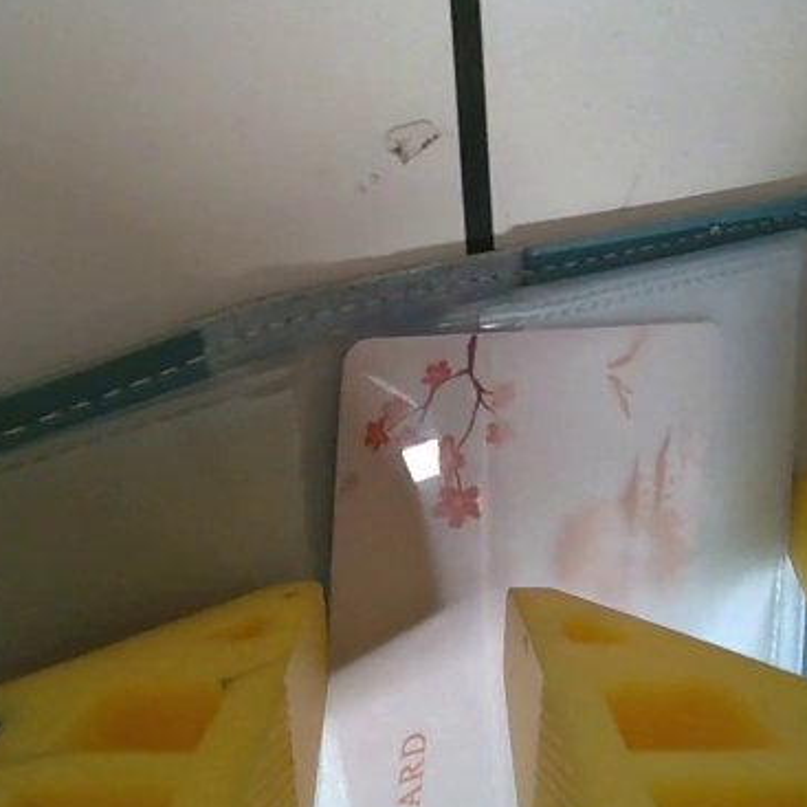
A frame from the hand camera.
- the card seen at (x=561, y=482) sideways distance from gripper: right by 2.0 cm
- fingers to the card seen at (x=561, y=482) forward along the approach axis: 2.5 cm
